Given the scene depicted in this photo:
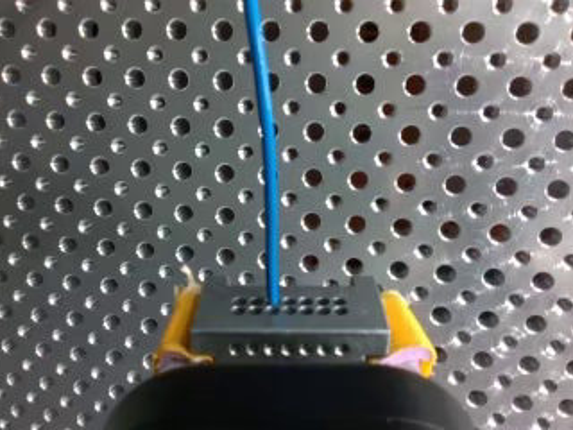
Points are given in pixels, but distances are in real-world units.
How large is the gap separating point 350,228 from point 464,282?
0.056 metres

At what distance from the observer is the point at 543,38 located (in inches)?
8.30

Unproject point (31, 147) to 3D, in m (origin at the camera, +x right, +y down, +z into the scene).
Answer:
(-0.121, -0.032, 0.257)

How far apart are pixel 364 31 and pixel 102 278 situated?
6.67 inches

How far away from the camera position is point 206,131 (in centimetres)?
24.1

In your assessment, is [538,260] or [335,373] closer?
[335,373]

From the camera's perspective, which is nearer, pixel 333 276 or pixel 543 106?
pixel 543 106

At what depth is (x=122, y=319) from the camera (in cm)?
27.3

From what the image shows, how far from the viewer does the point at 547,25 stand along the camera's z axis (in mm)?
210

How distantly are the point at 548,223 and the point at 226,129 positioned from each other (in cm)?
14.4

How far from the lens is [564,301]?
23.9cm

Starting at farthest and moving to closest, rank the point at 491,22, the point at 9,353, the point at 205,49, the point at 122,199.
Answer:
the point at 9,353
the point at 122,199
the point at 205,49
the point at 491,22

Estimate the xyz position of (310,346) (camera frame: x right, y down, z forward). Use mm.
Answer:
(5, 26, 107)

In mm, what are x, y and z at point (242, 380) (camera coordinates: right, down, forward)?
(-7, 25, 81)

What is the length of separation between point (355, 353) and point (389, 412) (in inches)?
1.26

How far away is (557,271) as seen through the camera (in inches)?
9.14

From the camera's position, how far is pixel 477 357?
0.250 m

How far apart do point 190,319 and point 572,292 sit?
0.606 feet

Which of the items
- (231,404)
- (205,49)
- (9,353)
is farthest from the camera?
(9,353)

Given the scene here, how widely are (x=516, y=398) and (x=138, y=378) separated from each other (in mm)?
189

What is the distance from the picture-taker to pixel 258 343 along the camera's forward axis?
0.107 m

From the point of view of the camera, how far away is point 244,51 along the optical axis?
9.07 inches

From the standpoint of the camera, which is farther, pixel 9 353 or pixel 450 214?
pixel 9 353
